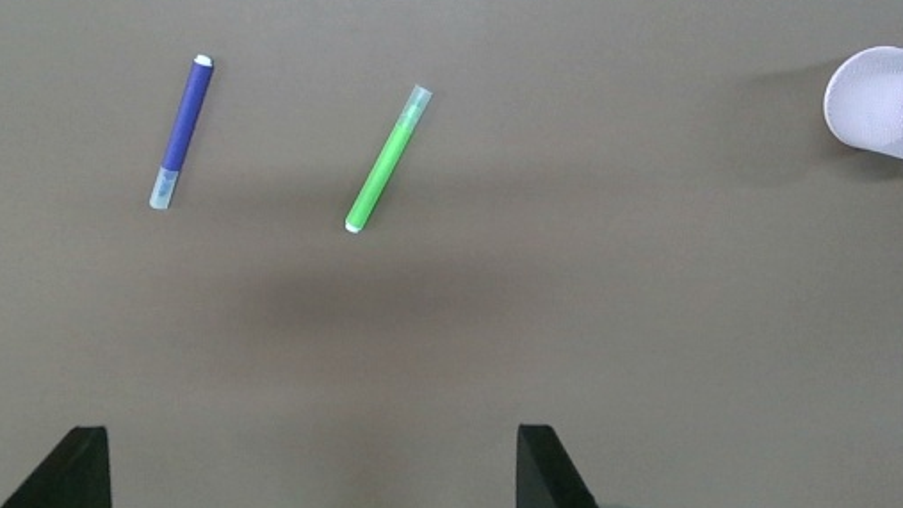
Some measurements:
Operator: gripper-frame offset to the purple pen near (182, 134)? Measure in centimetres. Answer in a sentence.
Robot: Shift 13.3 centimetres to the left, 6.4 centimetres up and 40.4 centimetres forward.
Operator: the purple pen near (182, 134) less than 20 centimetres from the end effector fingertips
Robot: No
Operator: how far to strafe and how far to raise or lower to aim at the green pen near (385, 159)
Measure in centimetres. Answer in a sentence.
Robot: Before approaching the green pen near (385, 159), the arm must first move 3.2 centimetres to the right and 4.4 centimetres up.
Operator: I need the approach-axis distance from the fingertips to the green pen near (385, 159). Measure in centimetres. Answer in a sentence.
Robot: The approach-axis offset between the TCP and the green pen near (385, 159) is 39.8 centimetres.
